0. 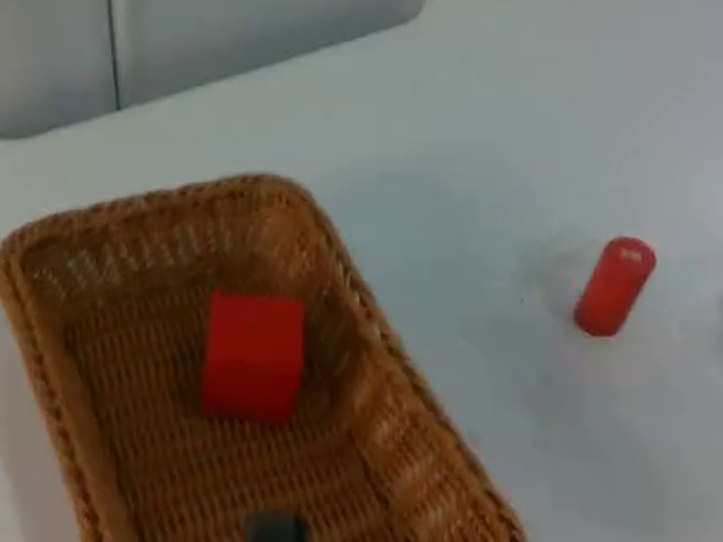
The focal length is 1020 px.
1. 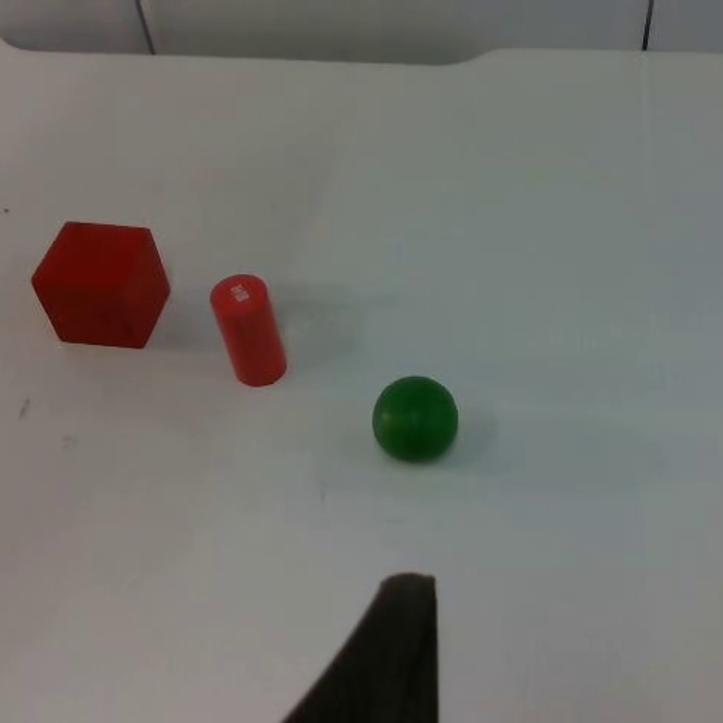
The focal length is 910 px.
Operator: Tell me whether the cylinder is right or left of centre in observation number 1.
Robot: Left.
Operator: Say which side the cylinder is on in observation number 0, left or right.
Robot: Right.
